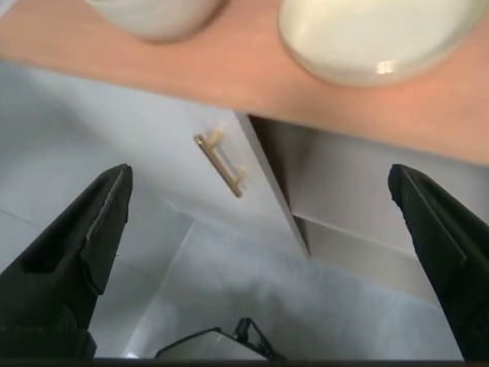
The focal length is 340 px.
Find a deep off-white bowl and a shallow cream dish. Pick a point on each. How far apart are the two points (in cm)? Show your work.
Deep off-white bowl: at (157, 13), depth ≈ 28.2 cm
Shallow cream dish: at (378, 35), depth ≈ 25.7 cm
Offset in the image plane ≈ 17.6 cm
Depth offset = 28.2 - 25.7 = 2.5 cm
Straight-line distance = √(offset in the image plane² + depth offset²) = √(17.6² + 2.5²) = 17.8 cm
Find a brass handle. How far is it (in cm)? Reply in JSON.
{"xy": [222, 170], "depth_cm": 42.8}
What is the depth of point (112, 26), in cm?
36.5
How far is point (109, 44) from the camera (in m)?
0.348
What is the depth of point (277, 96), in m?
0.254
